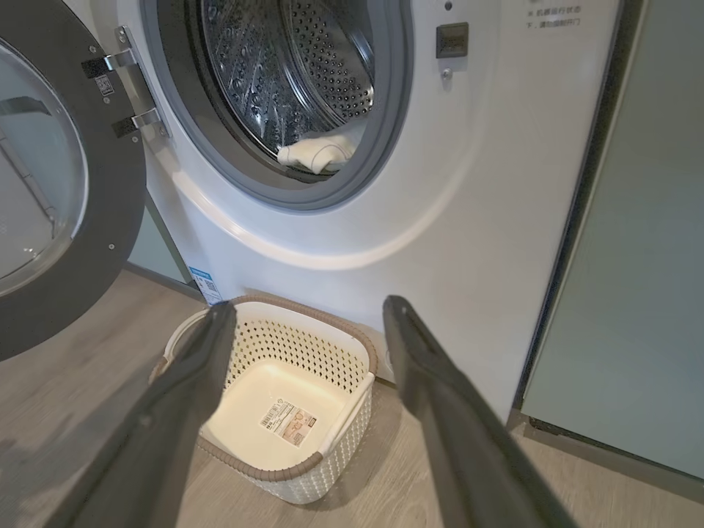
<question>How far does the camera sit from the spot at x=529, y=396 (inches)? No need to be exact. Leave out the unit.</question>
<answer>16</answer>
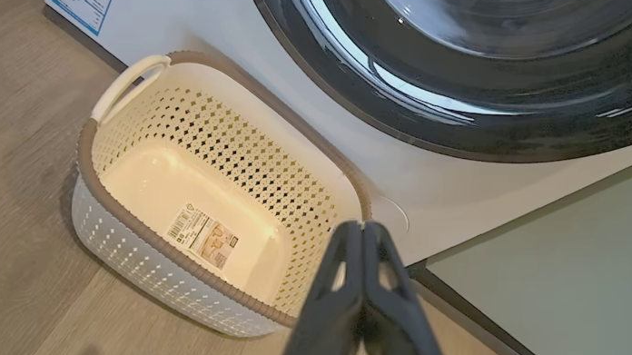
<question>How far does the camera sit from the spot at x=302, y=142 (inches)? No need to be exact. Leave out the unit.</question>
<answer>21</answer>
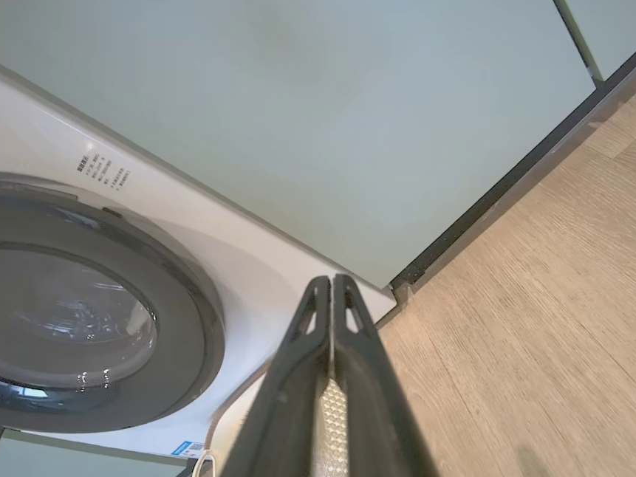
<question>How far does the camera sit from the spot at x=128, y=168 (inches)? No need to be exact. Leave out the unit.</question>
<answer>15</answer>
